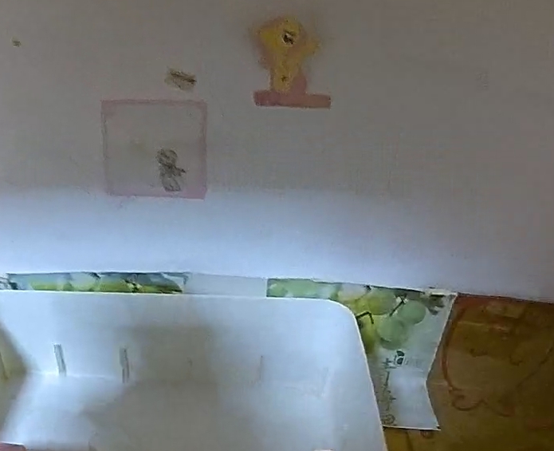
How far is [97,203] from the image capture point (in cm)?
34.1

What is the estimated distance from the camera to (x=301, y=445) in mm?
349

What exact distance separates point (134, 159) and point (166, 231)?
0.059 meters

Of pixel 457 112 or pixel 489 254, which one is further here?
pixel 489 254

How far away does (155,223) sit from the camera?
0.350 metres

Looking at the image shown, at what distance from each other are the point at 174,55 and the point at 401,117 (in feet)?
0.505

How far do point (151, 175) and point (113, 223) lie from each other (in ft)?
0.160

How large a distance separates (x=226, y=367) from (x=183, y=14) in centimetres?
27.4

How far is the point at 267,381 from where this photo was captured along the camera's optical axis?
0.398 metres

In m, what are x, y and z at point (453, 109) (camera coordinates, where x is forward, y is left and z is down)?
(0.325, -0.126, -0.084)

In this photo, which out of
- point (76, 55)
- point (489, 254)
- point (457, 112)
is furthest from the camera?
point (489, 254)

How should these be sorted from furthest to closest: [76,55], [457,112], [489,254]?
[489,254], [457,112], [76,55]

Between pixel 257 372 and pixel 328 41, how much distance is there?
0.262 meters

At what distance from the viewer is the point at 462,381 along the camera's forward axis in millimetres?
419

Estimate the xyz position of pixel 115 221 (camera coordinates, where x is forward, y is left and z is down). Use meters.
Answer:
(0.348, 0.118, -0.005)

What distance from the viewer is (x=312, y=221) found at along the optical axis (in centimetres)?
35.5

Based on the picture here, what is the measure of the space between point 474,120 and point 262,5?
0.162 metres

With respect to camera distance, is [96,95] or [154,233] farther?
[154,233]

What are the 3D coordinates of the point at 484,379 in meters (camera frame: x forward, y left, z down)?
(0.419, -0.202, 0.130)

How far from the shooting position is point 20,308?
360mm

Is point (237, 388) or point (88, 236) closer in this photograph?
point (88, 236)

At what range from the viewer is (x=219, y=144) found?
13.00 inches

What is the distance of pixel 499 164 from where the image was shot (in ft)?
1.118
